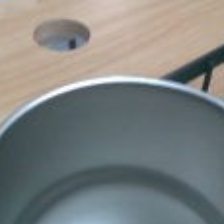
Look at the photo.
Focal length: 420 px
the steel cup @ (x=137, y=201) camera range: 5.5 inches.
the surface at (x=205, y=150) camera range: 5.2 inches.
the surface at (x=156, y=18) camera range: 15.7 inches.
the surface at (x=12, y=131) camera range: 3.9 inches.
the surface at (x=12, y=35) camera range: 14.4 inches.
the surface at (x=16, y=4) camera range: 15.9 inches.
